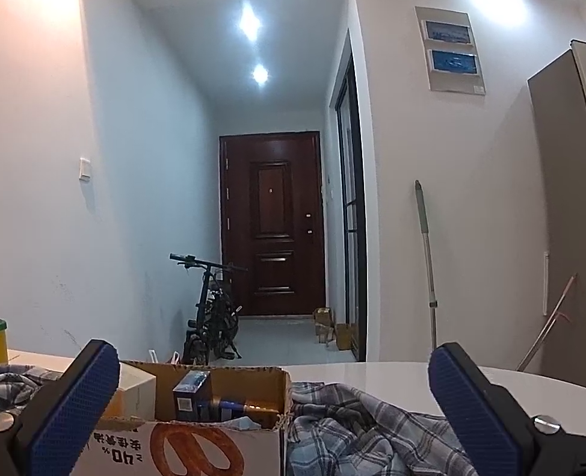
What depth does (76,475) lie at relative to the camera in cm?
21.7

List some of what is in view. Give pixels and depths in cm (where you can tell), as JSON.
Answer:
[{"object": "white table", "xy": [574, 413]}, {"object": "bicycle", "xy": [212, 310]}, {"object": "mop", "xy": [429, 268], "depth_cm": 157.7}, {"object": "open cardboard box", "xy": [181, 461], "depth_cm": 21.3}]

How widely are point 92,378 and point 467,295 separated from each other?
5.775 feet

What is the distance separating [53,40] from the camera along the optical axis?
3.425ft

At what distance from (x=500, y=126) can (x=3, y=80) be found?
2115 mm

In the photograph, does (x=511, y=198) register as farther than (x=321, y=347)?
No

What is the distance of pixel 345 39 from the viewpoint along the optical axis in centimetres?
215.3

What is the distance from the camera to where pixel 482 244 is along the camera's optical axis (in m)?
1.60

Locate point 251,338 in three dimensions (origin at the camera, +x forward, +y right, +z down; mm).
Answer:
(3432, -393, 959)

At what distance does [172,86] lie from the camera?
2552 millimetres

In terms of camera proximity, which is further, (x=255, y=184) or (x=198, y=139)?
(x=255, y=184)

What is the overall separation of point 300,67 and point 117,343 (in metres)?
2.64

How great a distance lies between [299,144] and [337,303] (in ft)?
6.31

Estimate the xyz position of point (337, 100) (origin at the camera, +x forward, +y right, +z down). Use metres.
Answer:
(3.144, 0.406, -1.224)

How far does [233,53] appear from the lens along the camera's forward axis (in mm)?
2731

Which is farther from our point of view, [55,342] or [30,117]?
[55,342]

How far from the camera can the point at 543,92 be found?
147.3 centimetres

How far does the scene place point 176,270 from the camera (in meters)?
2.64
